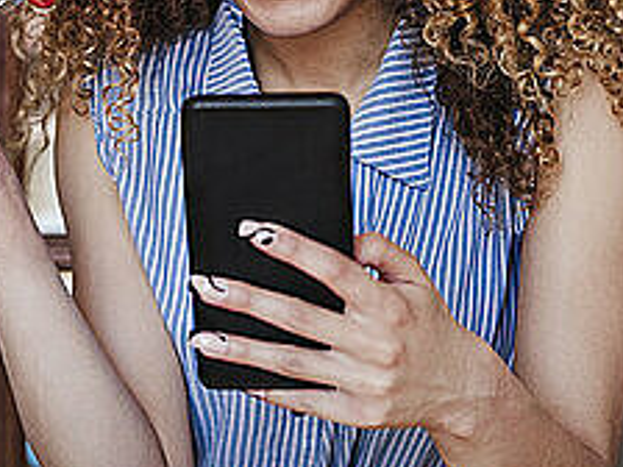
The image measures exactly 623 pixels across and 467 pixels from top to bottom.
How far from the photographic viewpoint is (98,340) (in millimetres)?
1615

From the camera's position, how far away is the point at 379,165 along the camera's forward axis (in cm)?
154

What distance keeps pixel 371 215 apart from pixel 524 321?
189mm

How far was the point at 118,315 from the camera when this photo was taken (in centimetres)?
162

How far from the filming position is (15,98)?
2234mm

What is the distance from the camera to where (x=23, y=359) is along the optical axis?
1505mm

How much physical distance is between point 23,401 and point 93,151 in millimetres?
238

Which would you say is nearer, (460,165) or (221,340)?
(221,340)

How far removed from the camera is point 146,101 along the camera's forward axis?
5.36 ft

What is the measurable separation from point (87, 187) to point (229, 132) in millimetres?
594

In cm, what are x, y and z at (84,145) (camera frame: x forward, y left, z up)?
(165, 19, 7)

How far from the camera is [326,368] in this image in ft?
3.59

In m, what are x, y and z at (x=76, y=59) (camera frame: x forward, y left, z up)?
(1.63, 0.20, 0.14)

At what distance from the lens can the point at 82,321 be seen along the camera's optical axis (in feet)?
5.06

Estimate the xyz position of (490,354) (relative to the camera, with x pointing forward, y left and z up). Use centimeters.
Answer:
(119, -11, -7)

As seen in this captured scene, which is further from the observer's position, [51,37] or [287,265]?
[51,37]

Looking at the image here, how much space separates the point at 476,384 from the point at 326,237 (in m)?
0.15

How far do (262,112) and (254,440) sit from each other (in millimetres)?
573

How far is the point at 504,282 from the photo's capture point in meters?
1.56

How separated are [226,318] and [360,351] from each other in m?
0.08

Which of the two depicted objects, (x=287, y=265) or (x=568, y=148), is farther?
(x=568, y=148)
